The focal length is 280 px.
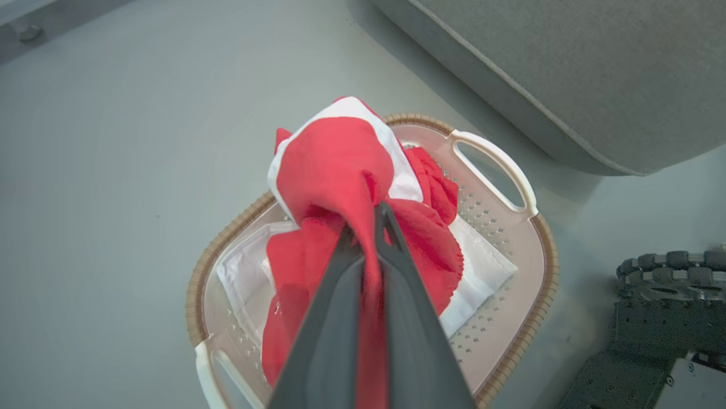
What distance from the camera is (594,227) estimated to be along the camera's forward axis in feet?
1.506

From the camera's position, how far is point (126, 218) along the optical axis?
1.144 ft

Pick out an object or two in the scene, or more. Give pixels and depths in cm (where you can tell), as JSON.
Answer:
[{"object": "basket", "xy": [508, 322], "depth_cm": 25.7}, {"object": "clothing", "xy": [335, 164]}, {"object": "white sheet", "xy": [482, 273], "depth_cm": 31.2}]

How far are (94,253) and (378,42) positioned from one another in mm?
539

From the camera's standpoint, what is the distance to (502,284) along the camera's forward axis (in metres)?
0.305

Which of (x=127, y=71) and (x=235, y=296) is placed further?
(x=127, y=71)

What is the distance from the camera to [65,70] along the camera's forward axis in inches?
15.65

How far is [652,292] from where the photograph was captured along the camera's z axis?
35.6cm

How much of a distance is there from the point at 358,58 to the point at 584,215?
1.563 ft

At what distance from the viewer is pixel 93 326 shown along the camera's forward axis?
1.008 feet

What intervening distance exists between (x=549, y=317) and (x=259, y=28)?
66.0 centimetres

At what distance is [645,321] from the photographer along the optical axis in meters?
0.342

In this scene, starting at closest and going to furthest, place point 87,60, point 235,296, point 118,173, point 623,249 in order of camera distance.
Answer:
point 235,296 < point 118,173 < point 87,60 < point 623,249

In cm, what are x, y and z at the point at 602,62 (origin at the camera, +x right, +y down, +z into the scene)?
(25.3, -14.0, 28.4)

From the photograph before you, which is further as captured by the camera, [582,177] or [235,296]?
[582,177]

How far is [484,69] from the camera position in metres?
0.392

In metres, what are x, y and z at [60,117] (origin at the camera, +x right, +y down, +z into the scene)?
(-0.438, -0.111, 0.374)

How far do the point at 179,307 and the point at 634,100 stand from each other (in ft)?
1.874
